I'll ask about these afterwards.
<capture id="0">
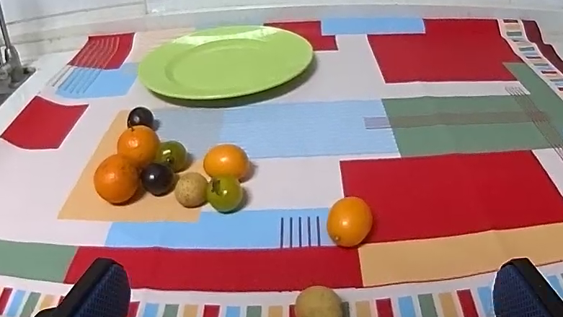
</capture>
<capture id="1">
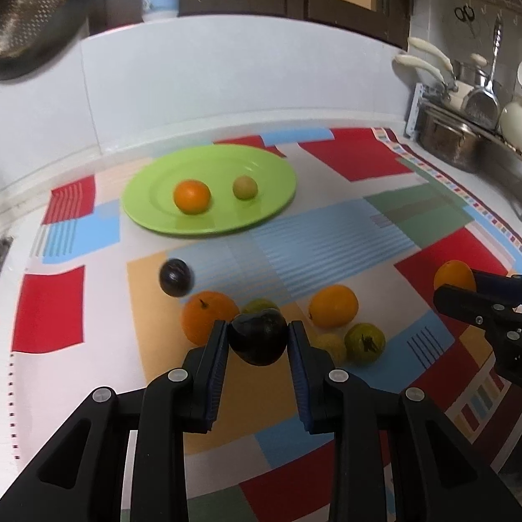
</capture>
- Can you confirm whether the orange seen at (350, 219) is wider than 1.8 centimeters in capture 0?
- Yes.
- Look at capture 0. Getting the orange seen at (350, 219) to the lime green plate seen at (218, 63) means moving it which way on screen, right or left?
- Left.
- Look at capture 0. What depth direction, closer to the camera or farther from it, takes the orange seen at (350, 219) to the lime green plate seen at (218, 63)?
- Farther.
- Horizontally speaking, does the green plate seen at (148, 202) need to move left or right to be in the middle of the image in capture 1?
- Right.
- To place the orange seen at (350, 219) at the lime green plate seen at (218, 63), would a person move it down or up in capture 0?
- Up.
